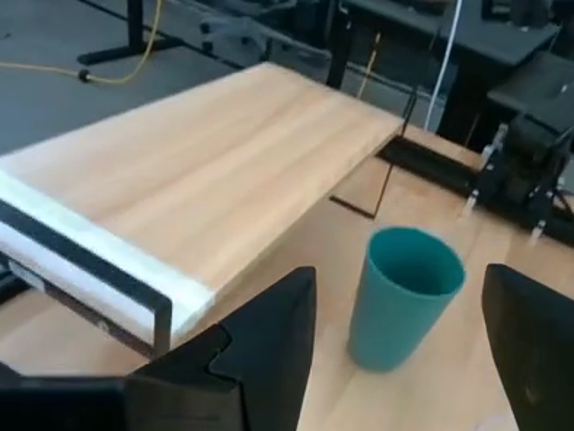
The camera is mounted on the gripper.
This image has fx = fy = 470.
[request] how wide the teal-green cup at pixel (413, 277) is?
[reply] 7.3 cm.
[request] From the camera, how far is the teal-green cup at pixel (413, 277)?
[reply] 44.5 cm.
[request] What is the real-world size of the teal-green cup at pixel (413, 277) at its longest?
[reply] 12.9 cm.
